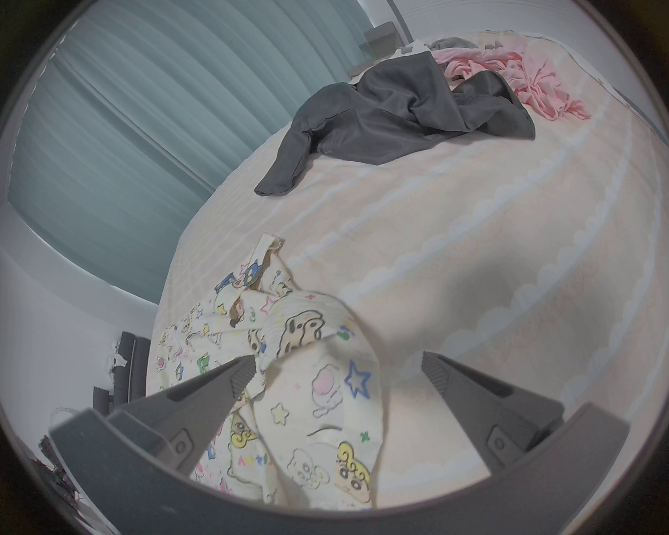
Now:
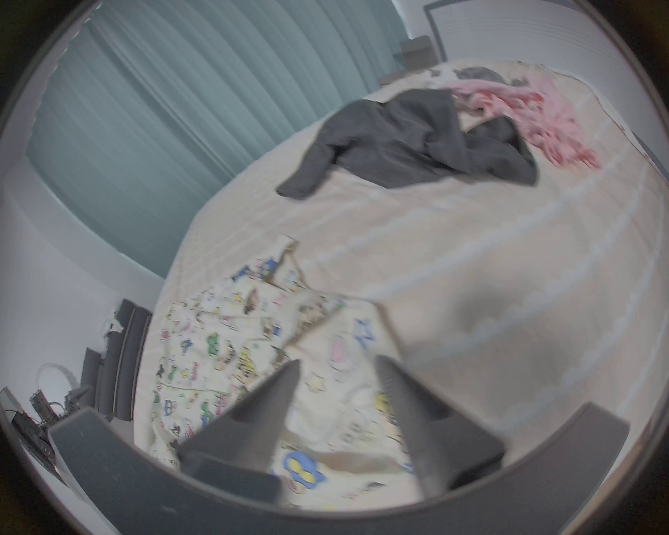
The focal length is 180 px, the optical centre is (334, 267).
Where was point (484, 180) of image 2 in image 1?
[480, 140]
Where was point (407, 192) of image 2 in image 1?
[399, 163]
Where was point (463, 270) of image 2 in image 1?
[484, 234]
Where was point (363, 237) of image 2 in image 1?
[356, 218]
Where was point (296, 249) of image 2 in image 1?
[281, 247]
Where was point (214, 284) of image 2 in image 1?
[201, 301]
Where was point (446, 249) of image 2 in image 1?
[458, 215]
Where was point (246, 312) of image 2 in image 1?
[233, 325]
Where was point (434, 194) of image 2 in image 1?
[429, 160]
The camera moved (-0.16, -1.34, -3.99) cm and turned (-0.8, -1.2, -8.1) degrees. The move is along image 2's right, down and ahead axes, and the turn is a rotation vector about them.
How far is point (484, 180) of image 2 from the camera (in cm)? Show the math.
In image 1: (480, 140)
Lens distortion: too large to triangulate
Depth by eye ≈ 18.6 cm
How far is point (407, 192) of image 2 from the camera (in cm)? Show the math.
In image 1: (399, 163)
Lens distortion: too large to triangulate
Depth by eye ≈ 24.3 cm
